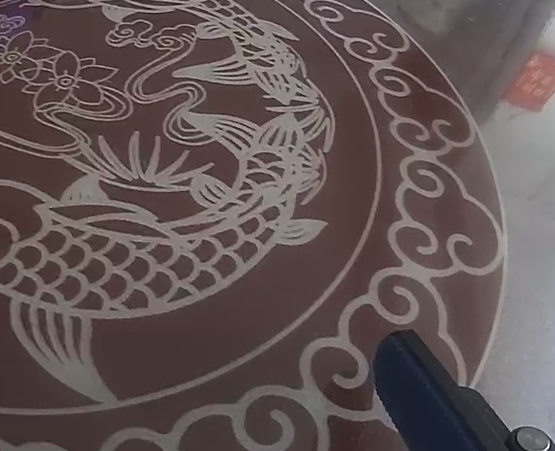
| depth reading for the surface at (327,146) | 185 mm |
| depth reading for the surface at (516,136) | 227 mm |
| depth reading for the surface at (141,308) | 132 mm |
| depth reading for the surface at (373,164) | 186 mm |
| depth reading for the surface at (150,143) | 164 mm |
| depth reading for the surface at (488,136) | 219 mm |
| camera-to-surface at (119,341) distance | 125 mm |
